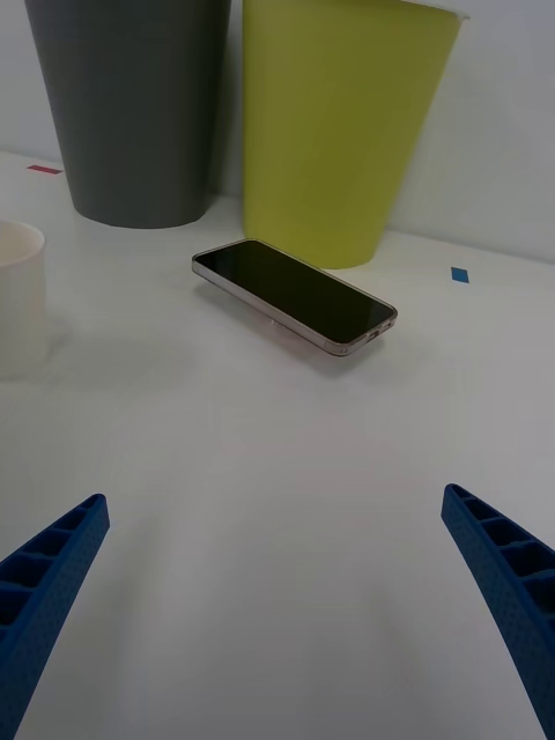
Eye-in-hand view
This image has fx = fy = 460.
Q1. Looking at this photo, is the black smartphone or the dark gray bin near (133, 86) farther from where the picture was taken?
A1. the dark gray bin

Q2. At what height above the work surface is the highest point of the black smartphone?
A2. 4.0 centimetres

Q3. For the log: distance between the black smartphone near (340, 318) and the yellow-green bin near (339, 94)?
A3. 19.6 centimetres

